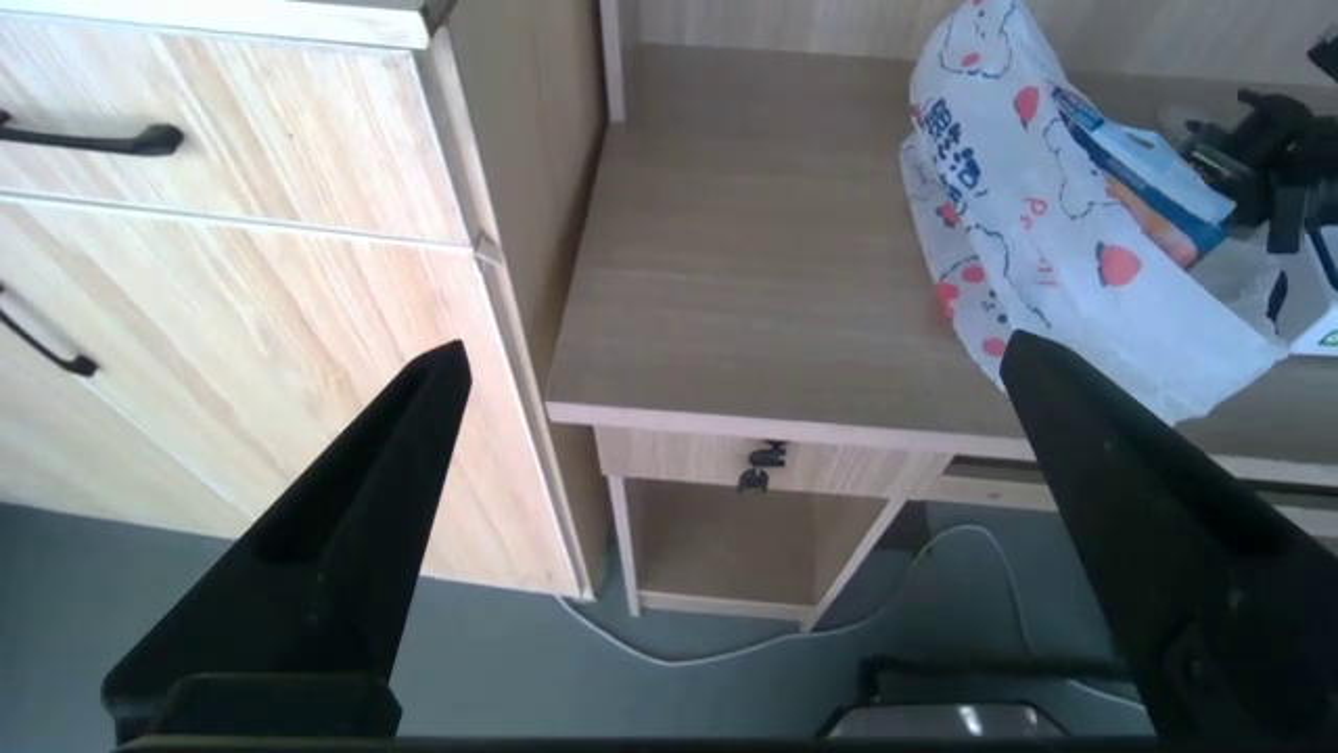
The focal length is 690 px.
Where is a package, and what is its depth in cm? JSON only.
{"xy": [1048, 264], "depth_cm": 47.2}
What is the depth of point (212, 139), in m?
0.384
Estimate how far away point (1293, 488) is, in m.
0.555
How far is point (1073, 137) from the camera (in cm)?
46.0
